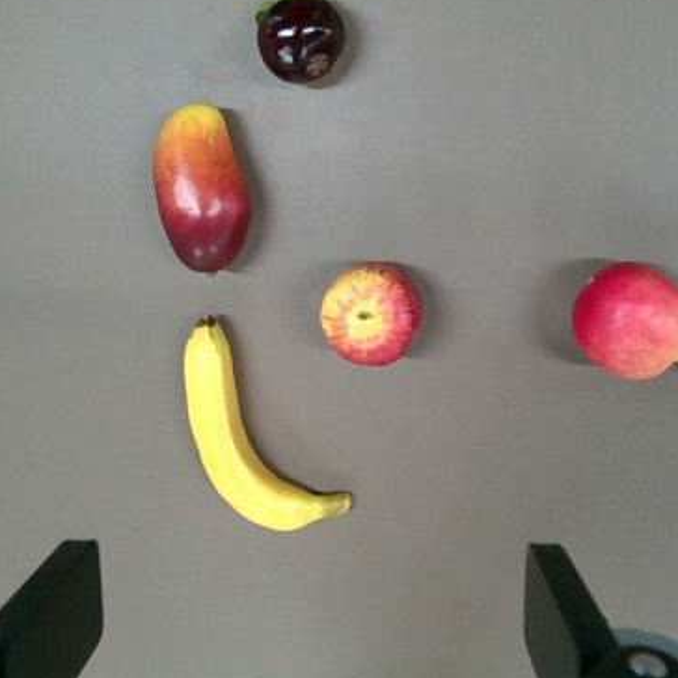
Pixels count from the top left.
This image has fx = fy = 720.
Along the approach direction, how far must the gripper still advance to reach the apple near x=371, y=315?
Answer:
About 33.9cm
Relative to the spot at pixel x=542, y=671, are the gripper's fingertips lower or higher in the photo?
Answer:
Higher
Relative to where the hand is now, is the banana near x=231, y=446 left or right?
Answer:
Left
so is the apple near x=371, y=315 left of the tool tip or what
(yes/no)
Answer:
No
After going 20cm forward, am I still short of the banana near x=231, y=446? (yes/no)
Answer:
Yes
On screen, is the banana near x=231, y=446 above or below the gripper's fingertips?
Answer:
Above
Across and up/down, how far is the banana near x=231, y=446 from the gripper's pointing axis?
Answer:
9.0cm to the left, 8.3cm down
